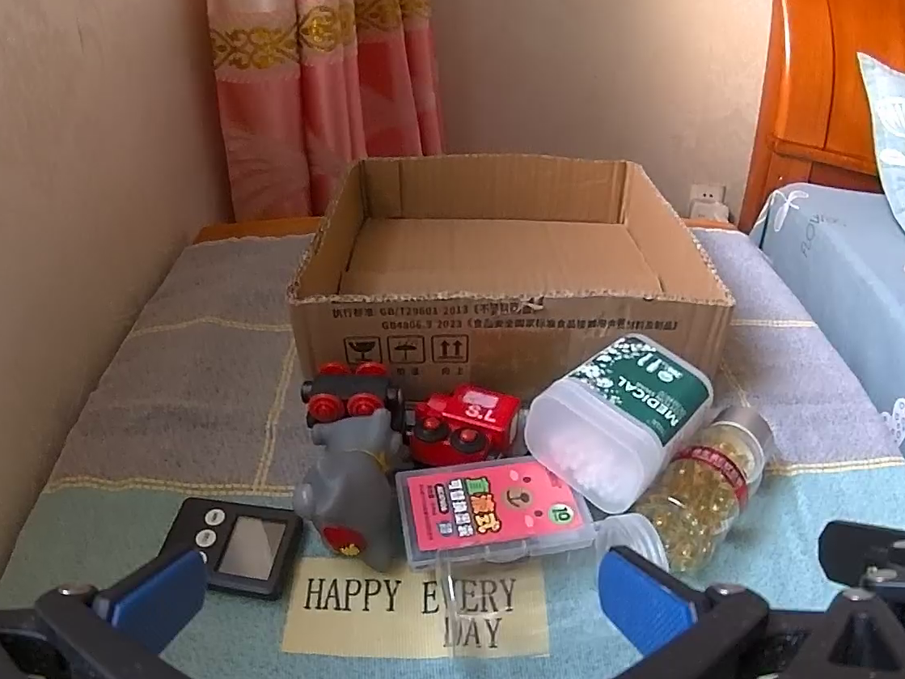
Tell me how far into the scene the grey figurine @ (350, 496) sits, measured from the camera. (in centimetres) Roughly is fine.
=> 26 cm
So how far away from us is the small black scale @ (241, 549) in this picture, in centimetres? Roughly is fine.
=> 29 cm
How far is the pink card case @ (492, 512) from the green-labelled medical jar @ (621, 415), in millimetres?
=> 76 mm
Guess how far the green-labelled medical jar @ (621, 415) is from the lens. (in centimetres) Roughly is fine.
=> 26 cm
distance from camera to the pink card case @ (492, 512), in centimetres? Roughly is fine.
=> 28 cm
